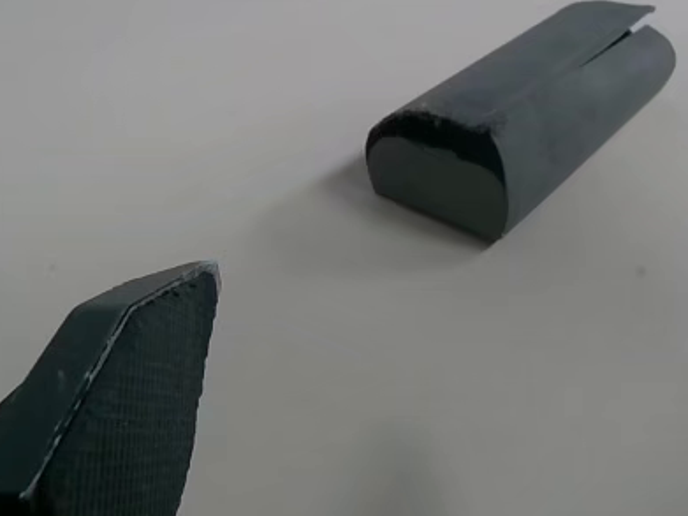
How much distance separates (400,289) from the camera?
208mm

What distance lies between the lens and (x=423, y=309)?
201mm

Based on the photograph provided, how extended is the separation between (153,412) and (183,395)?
0.011 m

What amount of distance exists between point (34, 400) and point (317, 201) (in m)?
0.182

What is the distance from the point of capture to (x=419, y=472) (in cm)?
15.9

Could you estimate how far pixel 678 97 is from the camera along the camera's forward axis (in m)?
0.305

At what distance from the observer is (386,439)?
0.544 ft

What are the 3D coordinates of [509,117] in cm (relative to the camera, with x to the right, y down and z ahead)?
(5.4, -4.6, 22.2)

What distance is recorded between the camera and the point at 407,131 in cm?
22.9

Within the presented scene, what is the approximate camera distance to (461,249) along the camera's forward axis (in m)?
0.223

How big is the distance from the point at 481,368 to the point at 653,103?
0.612 ft

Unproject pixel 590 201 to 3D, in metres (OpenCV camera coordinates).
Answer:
(0.089, -0.020, 0.242)

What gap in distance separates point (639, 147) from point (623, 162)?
16 mm

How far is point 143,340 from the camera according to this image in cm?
7.7

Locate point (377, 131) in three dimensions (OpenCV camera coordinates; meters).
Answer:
(0.012, -0.044, 0.237)

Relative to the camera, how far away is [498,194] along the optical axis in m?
0.218
